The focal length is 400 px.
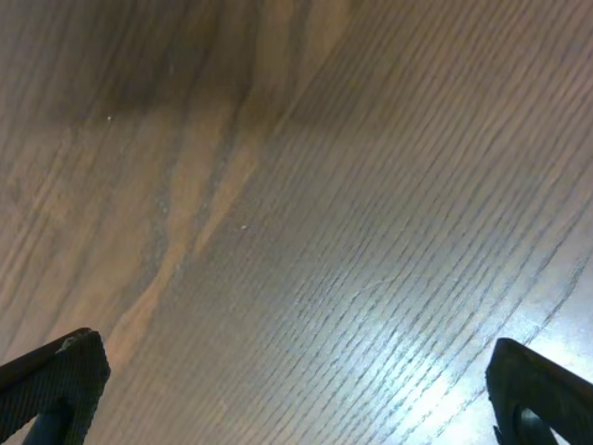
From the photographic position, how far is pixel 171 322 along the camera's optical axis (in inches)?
8.64

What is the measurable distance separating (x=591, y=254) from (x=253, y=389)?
0.612 ft

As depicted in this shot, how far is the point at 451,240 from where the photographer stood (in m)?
0.200

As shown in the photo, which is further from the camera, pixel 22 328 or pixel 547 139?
pixel 22 328

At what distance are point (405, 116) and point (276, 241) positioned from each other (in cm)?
8.8

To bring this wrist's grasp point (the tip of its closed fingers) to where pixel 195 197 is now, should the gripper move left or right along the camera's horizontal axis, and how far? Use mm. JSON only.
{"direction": "left", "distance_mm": 51}

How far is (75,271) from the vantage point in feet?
0.718

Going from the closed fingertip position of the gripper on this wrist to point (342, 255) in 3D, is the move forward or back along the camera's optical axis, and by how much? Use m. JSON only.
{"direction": "forward", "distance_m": 0.111}

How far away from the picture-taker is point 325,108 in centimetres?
19.4

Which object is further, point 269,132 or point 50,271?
point 50,271

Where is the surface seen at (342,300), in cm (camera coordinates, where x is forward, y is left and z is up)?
(21.0, -2.4, -4.1)

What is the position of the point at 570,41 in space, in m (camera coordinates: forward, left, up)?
(0.181, -0.124, 0.082)

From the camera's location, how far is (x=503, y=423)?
0.089 m

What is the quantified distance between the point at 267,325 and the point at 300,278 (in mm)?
32

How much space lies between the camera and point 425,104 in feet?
0.623

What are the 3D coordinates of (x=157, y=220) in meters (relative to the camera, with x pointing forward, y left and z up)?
(0.210, 0.073, 0.001)

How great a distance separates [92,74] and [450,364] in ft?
0.778

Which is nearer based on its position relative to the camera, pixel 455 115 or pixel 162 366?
pixel 455 115

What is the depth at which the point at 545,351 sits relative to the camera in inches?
8.11

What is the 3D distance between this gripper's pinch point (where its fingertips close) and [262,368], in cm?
13.4

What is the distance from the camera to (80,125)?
205 millimetres

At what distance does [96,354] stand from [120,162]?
0.136 metres

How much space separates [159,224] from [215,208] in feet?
0.104

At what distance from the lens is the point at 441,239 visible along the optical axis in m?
0.200

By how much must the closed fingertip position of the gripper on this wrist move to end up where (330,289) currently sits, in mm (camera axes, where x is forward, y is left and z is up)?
(114, -19, -1)
